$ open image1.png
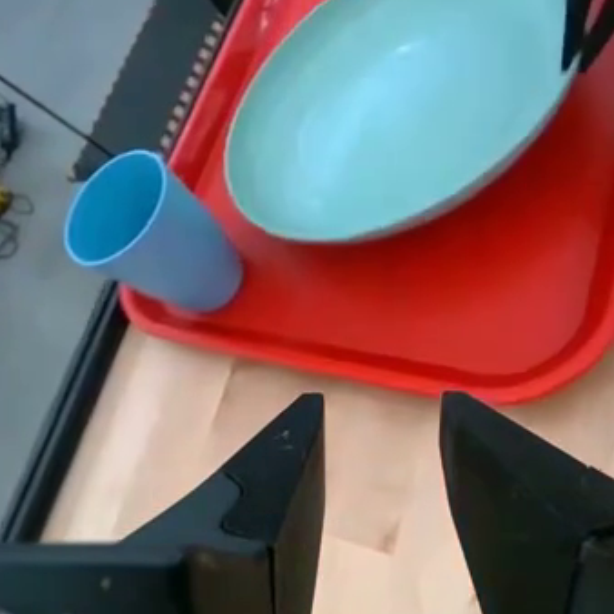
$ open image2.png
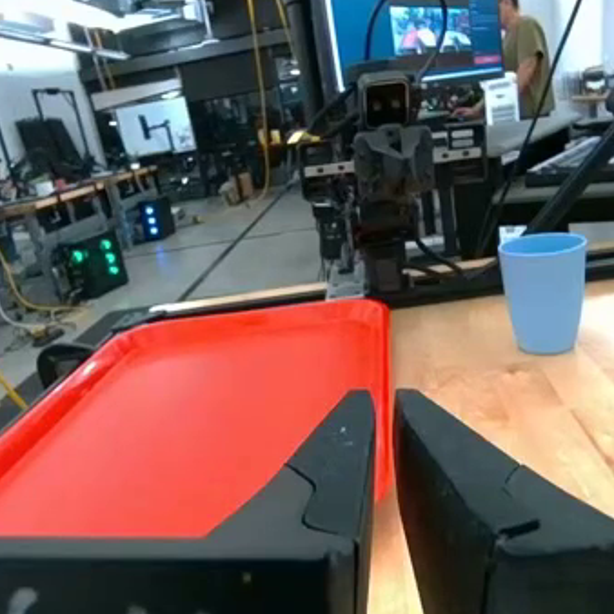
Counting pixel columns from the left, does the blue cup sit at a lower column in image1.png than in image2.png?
Yes.
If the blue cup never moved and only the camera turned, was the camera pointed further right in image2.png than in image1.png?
No.
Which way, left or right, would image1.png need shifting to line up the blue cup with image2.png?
Right.
